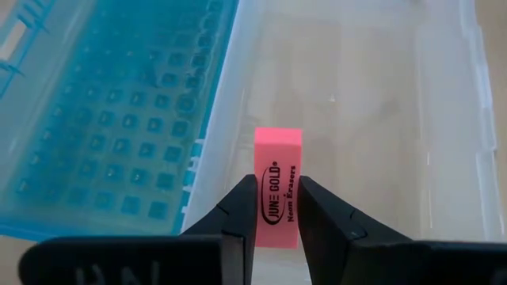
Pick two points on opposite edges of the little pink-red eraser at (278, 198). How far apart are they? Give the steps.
Real span: about 4.8 cm
Edges: (278, 128), (278, 248)
Span in the image = 248 - 128 = 120 px
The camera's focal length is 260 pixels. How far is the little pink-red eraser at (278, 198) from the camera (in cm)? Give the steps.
Distance from the camera = focal length * real span / span in the image = 260 * 4.8 / 120 = 10.4 cm
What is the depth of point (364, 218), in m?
0.068
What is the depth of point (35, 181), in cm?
15.5
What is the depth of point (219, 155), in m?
0.157
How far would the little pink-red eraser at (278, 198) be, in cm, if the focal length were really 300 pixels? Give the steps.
Distance from the camera = focal length * real span / span in the image = 300 * 4.8 / 120 = 12.0 cm
